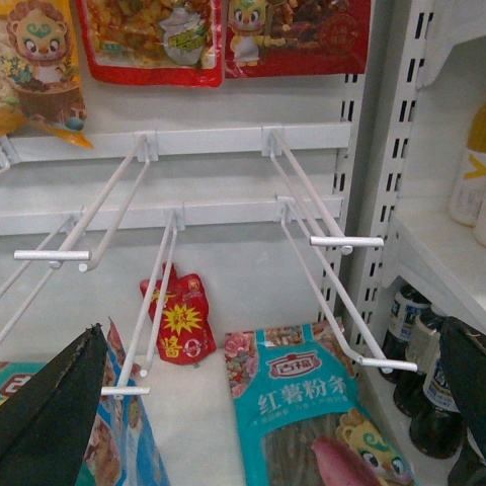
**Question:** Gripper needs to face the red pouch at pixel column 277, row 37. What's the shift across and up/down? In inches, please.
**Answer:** right by 1.5; up by 1.9

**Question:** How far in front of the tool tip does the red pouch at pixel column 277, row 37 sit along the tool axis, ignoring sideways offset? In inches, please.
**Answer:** 15.8

